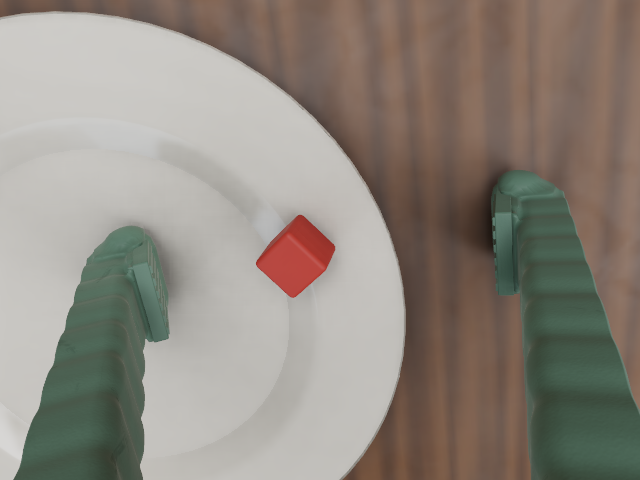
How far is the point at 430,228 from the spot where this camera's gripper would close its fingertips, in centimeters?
4.7

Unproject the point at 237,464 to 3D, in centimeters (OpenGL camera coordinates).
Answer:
(-4.0, -11.0, -26.3)

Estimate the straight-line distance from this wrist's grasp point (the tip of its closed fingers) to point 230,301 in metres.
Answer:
0.051

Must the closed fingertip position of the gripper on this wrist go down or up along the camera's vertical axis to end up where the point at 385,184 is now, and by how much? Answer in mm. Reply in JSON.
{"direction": "up", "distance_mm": 25}

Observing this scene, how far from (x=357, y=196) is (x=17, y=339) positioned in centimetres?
17.4

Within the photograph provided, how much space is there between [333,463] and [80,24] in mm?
216

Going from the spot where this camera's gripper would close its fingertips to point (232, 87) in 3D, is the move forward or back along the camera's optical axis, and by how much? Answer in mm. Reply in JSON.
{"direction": "back", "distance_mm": 34}

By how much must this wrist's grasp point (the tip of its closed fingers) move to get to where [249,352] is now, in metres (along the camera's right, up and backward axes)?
(-0.035, -0.052, -0.018)

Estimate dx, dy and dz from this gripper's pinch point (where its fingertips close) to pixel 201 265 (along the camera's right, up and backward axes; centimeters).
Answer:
(-5.4, -1.0, -0.4)

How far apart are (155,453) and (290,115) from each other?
18.5 cm

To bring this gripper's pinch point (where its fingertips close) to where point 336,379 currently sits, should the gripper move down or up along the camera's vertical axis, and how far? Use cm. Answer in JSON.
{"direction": "down", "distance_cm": 6.2}

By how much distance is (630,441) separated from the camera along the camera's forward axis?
84 mm

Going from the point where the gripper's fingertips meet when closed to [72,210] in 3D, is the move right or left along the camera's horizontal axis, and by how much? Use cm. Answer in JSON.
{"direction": "left", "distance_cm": 10.8}

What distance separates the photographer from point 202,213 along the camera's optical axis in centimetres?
22.9

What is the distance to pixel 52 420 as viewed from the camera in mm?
112

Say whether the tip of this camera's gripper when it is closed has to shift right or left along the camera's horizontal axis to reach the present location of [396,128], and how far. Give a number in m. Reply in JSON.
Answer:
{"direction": "right", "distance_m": 0.030}

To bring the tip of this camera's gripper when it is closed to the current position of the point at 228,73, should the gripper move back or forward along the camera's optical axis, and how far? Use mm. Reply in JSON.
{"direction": "back", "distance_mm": 36}

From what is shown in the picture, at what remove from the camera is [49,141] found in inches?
8.50

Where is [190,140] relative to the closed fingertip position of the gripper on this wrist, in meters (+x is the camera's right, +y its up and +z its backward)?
(-0.052, 0.040, 0.025)

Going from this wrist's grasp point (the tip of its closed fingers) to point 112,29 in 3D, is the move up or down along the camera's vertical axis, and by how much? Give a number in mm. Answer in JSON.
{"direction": "up", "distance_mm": 77}
